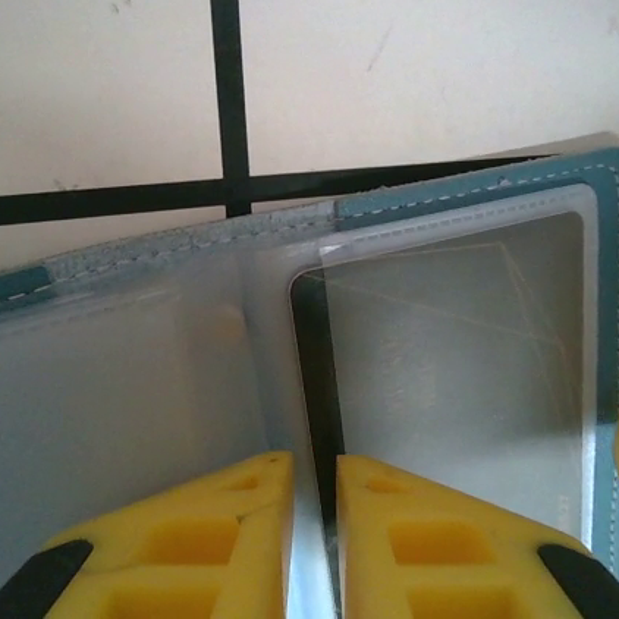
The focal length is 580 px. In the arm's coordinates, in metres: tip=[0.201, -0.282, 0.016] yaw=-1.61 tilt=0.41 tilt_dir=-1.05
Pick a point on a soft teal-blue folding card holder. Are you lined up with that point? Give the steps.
Soft teal-blue folding card holder: pixel (486, 187)
Spot straight below the gripper: (303, 463)
Offset right in the image ≈ 0.033 m
Offset up in the image ≈ 0.045 m
Image right, in the arm's axes = (cos(yaw), sin(yaw)) = (cos(-1.61), sin(-1.61)) = (-0.039, -0.999)
Image up, in the arm's axes = (-sin(yaw), cos(yaw)) = (0.999, -0.039)
Move = offset right × image right + offset up × image up = 0.033 × (-0.039, -0.999) + 0.045 × (0.999, -0.039) = (0.044, -0.035) m
New position = tip + move = (0.201, -0.282) + (0.044, -0.035) = (0.245, -0.317) m
Length of the move = √(0.044² + (-0.035)²) = 0.056 m
Lined up (within 0.02 m)? 0.056 ≥ 0.02, so no
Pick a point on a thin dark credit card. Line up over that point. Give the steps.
Thin dark credit card: pixel (449, 355)
Spot straight below the gripper: (303, 463)
Offset right in the image ≈ 0.028 m
Offset up in the image ≈ 0.016 m
Image right, in the arm's axes = (cos(yaw), sin(yaw)) = (cos(-1.61), sin(-1.61)) = (-0.039, -0.999)
Image up, in the arm's axes = (-sin(yaw), cos(yaw)) = (0.999, -0.039)
Move = offset right × image right + offset up × image up = 0.028 × (-0.039, -0.999) + 0.016 × (0.999, -0.039) = (0.015, -0.029) m
New position = tip + move = (0.201, -0.282) + (0.015, -0.029) = (0.216, -0.311) m
Length of the move = √(0.015² + (-0.029)²) = 0.033 m
Lined up already (within 0.02 m)? 0.033 ≥ 0.02, so no
